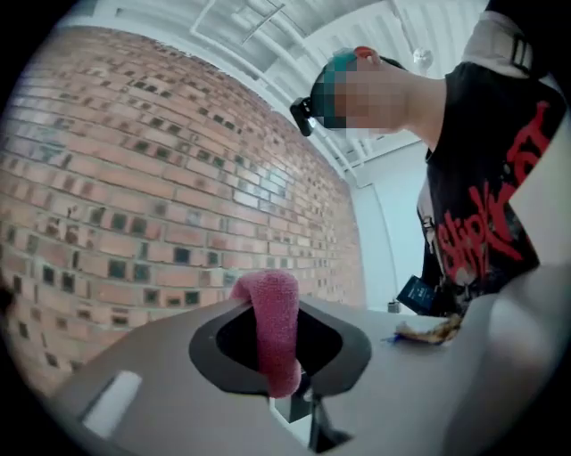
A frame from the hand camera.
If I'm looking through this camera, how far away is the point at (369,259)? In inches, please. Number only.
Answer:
60.9
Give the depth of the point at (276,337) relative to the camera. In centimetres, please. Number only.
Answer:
7.4
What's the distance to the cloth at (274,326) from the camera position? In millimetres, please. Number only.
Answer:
77
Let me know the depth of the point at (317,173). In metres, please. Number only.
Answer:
1.133
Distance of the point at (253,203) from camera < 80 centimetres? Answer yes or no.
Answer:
Yes
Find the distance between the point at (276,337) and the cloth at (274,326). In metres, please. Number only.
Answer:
0.009
